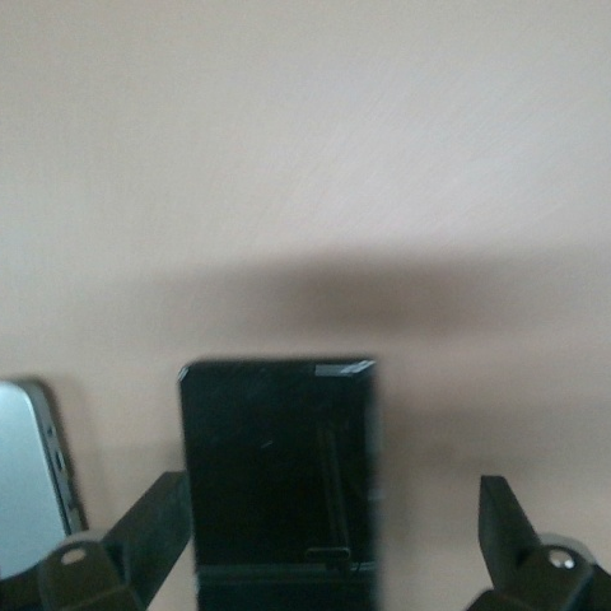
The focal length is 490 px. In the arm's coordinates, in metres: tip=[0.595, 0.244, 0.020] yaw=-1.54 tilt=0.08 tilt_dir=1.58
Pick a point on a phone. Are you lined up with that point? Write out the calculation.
Phone: pixel (19, 508)
Spot straight below the gripper: (341, 482)
Gap right in the picture: about -0.128 m
Gap up in the picture: about -0.019 m
Picture right, in the arm's axes = (cos(yaw), sin(yaw)) = (cos(-1.54), sin(-1.54)) = (0.031, -1.000)
Picture up, in the arm's axes = (-sin(yaw), cos(yaw)) = (1.000, 0.031)
Move = gap right * picture right + gap up * picture up = -0.128 * (0.031, -1.000) + (-0.019) * (1.000, 0.031) = (-0.023, 0.127) m
Goal = tip + move = (0.595, 0.244) + (-0.023, 0.127) = (0.572, 0.371) m
Distance to move = sqrt((-0.023)^2 + 0.127^2) = 0.129 m
Lined up (within 0.02 m)? 0.129 >= 0.02, so no
